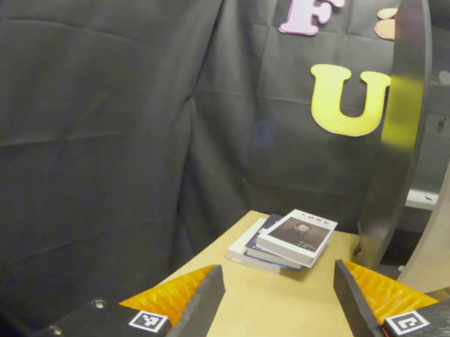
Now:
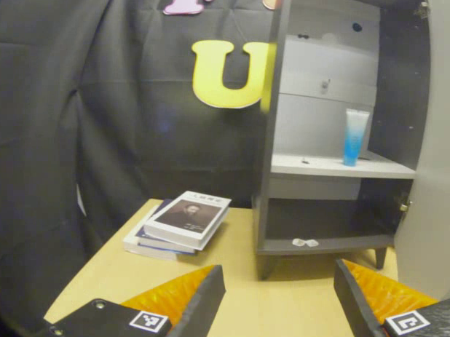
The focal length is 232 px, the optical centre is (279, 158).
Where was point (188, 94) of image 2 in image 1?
[306, 116]
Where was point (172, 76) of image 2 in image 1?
[291, 96]
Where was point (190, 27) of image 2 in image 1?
[307, 48]
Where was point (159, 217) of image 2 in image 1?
[271, 232]
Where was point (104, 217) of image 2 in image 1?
[200, 221]
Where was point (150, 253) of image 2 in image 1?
[253, 264]
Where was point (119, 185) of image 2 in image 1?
[222, 194]
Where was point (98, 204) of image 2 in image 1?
[196, 209]
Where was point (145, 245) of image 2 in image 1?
[251, 256]
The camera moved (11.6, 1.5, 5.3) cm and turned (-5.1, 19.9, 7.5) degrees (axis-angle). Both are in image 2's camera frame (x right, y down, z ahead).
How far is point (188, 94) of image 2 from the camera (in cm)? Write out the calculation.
Same point in image 1: (306, 116)
Lens distortion: too large to triangulate
Depth ≈ 80.7 cm
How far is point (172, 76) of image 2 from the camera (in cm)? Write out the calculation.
Same point in image 1: (291, 96)
Lens distortion: too large to triangulate
Depth ≈ 78.3 cm
